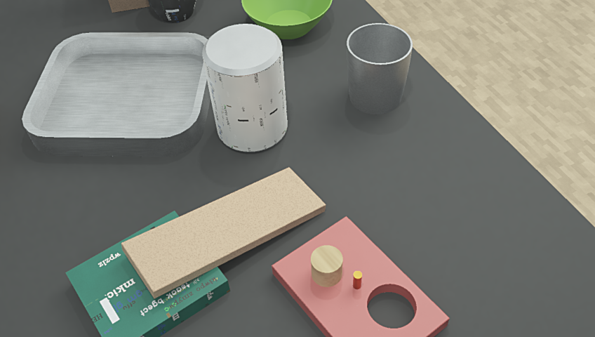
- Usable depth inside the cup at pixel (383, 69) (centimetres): 6.7
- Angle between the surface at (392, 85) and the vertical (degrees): 3
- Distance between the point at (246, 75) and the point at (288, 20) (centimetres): 24.6
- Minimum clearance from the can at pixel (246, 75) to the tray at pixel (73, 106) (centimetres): 1.4
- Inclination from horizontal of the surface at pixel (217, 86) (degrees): 90
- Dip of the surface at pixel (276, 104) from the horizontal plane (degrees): 90
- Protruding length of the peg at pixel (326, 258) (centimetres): 2.3
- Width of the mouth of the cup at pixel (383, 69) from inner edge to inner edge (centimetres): 6.2
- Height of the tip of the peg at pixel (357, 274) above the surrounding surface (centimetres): 1.8
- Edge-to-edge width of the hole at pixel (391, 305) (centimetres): 4.0
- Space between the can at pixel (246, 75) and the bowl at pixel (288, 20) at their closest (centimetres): 9.0
